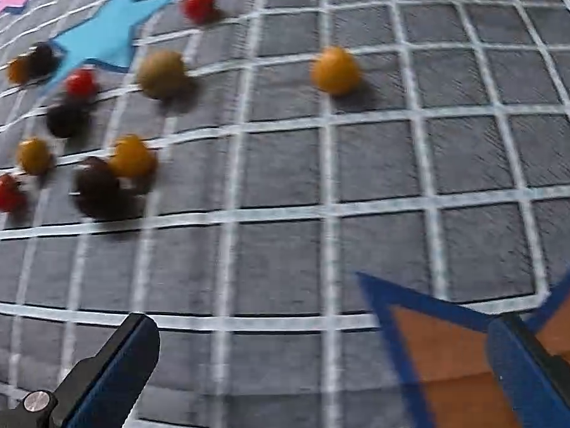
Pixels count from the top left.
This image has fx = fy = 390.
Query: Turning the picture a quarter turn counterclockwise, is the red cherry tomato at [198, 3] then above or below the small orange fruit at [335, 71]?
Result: below
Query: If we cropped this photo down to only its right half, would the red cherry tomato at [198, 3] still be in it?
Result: no
